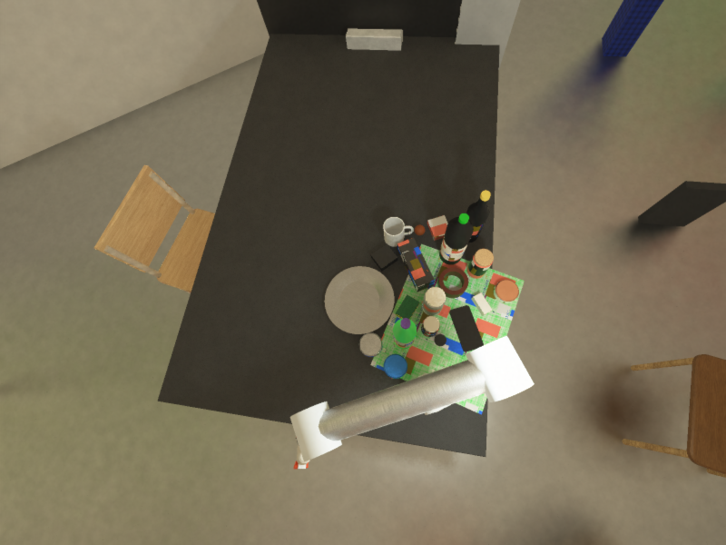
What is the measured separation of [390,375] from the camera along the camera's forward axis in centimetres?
125.6

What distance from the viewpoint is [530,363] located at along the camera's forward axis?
77.42 inches

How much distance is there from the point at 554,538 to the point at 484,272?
140.7 centimetres

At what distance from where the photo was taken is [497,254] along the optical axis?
2188 mm

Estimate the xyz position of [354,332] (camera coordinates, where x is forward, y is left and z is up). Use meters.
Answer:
(1.335, 0.032, -0.225)

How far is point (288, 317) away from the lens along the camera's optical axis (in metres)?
1.397

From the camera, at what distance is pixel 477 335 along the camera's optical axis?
4.266ft

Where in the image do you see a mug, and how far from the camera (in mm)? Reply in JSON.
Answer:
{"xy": [395, 229], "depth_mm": 1474}

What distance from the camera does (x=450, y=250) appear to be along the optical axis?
1280 mm

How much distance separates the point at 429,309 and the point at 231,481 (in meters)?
1.508

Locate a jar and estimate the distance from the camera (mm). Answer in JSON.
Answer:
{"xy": [430, 326], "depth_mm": 1229}

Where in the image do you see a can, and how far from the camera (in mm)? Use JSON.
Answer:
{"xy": [370, 344], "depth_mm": 1298}

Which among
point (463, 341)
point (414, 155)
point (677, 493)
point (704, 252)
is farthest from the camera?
point (704, 252)

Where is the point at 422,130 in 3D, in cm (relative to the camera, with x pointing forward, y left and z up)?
(162.8, -27.1, 64.7)

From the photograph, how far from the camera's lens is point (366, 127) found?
1.662 m

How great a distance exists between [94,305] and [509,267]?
104.11 inches

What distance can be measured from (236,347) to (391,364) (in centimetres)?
60.0

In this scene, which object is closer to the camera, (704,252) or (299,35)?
(299,35)

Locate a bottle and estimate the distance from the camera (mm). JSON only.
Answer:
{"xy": [404, 333], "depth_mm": 1108}

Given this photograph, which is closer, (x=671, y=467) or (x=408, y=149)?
(x=408, y=149)

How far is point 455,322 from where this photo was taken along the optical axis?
1324mm
